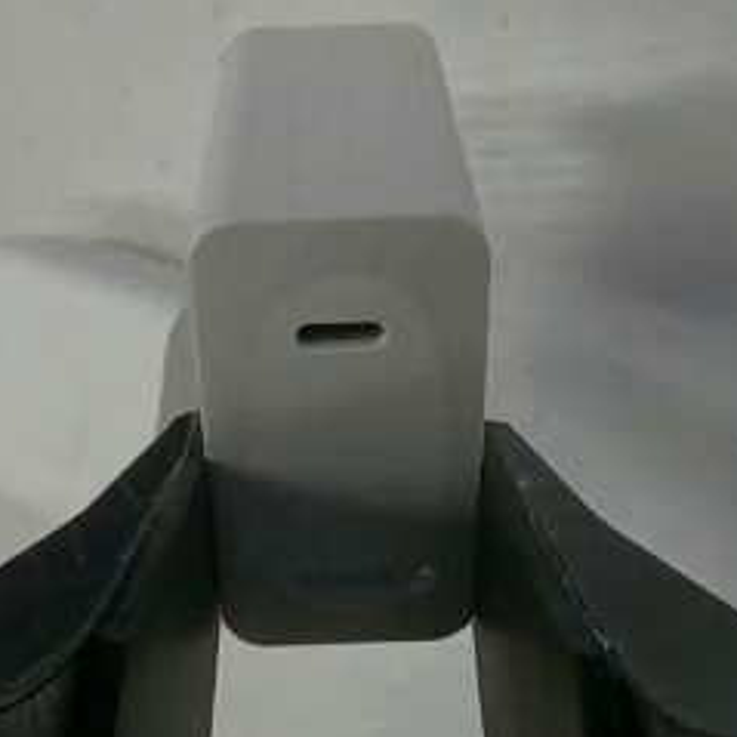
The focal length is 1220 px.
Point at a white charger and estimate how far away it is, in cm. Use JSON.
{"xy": [340, 266], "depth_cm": 11.0}
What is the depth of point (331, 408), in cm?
11.7
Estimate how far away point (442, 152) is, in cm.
12.1
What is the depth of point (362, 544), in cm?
12.6
